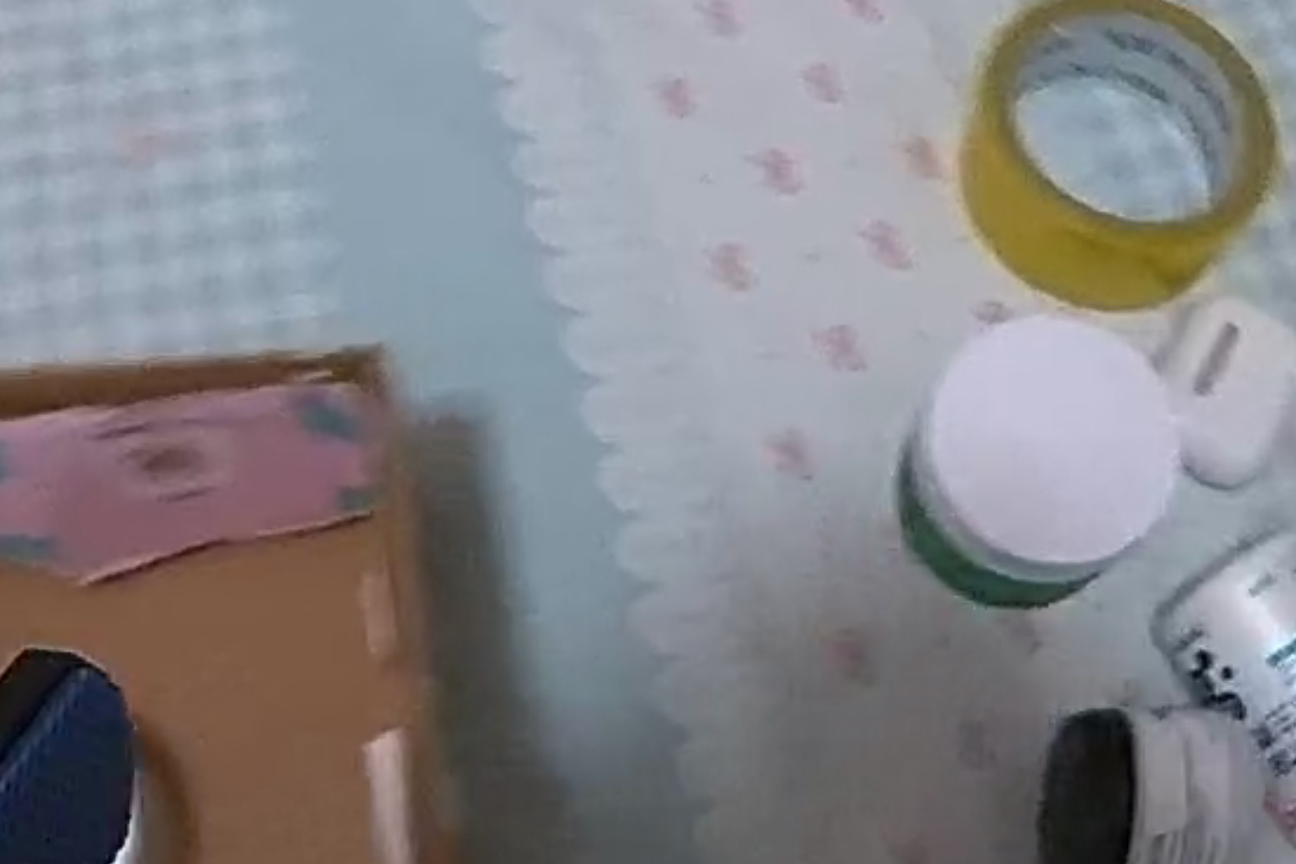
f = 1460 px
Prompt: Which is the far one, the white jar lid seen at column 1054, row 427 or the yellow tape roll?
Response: the yellow tape roll

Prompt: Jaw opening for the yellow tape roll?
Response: 91 millimeters

